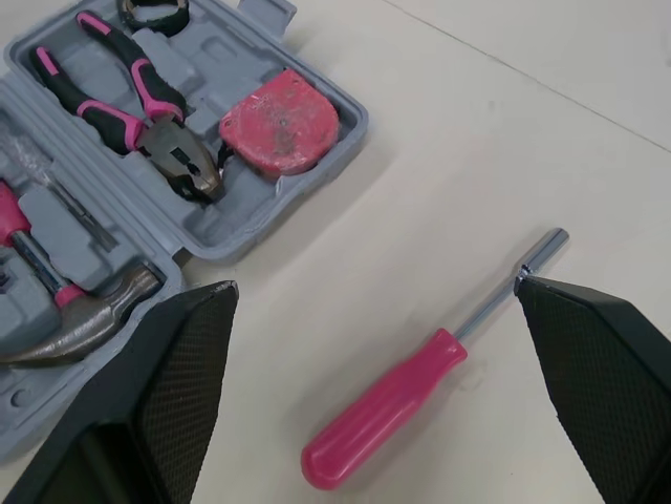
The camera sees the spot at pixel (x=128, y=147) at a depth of 22cm.
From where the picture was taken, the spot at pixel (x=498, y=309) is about 20cm away.
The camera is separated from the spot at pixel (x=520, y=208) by 22cm.
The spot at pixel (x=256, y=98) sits 22cm from the camera.
